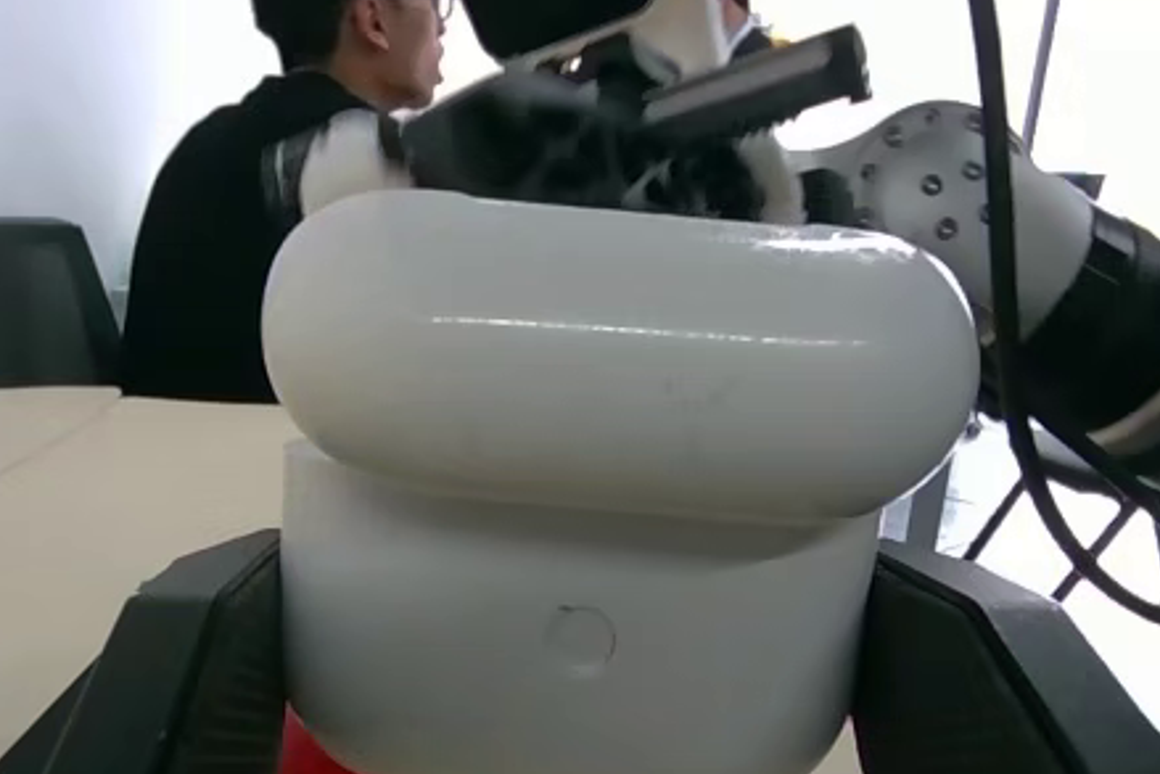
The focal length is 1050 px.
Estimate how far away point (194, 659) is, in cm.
7.3
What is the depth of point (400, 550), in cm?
8.6
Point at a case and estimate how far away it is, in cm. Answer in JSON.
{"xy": [614, 500], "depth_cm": 8.0}
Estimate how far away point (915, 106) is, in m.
0.268
